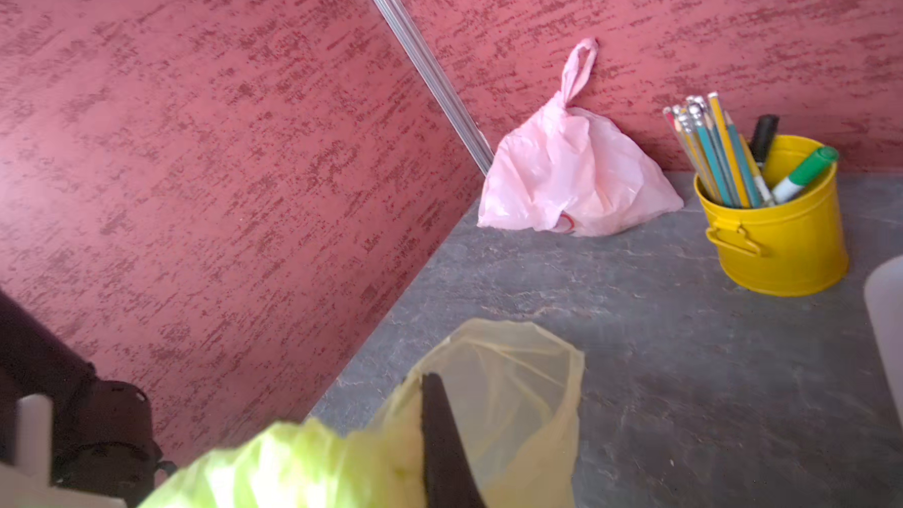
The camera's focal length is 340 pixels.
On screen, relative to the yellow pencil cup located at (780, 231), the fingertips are lower.
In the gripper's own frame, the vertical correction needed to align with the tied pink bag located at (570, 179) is 8.5 cm down.
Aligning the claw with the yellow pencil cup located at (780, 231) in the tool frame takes 31.7 cm right and 6.5 cm down.
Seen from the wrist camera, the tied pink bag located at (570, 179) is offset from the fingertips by 20.2 cm right.
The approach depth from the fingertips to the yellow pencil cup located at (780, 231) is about 19.5 cm.
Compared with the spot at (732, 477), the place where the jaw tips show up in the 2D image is higher.
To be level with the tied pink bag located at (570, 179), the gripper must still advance 35.0 cm.
